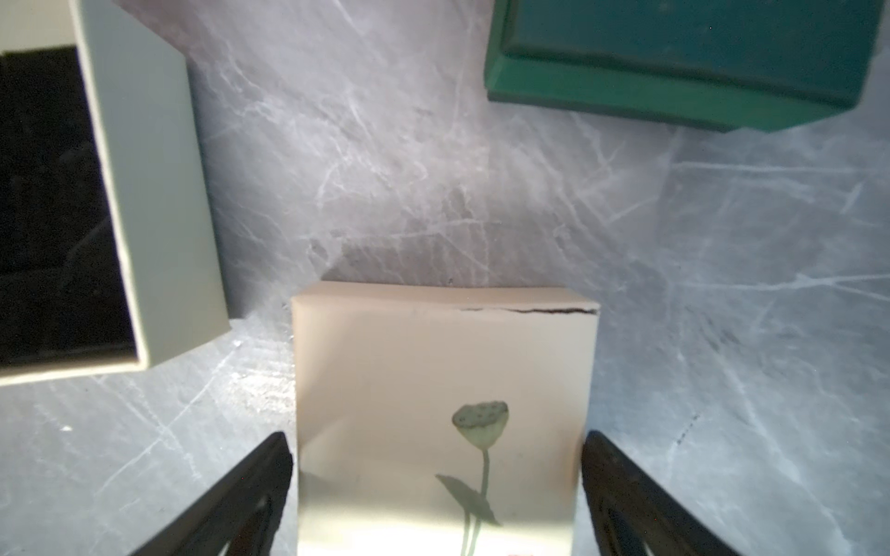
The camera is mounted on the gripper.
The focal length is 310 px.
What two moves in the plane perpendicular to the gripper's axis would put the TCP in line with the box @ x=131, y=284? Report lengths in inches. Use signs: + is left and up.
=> 2.9, 2.0
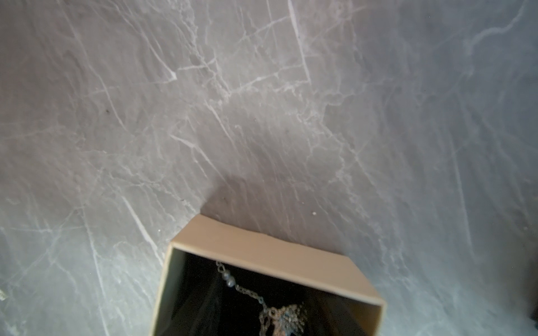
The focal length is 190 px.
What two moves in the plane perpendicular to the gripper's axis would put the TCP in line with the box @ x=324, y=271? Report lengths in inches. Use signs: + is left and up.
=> -1.0, 0.5
